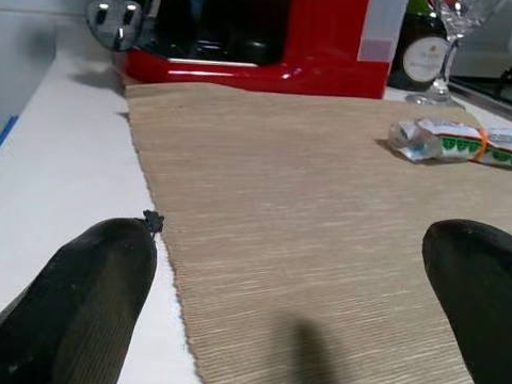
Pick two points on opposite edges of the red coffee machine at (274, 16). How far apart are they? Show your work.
Real size ≈ 19.1 cm
Edge pixels: (143, 16), (369, 16)
Apparent size = 369 - 143 = 226 px
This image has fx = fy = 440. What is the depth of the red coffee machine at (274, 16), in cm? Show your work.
Depth = focal length × real size / apparent size = 440 × 19.1 / 226 = 37.2 cm
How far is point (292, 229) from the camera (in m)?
0.212
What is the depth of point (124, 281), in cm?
8.3
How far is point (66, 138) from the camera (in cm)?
28.9
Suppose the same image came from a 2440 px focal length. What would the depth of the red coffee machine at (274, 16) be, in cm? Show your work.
Depth = focal length × real size / apparent size = 2440 × 19.1 / 226 = 206.2 cm
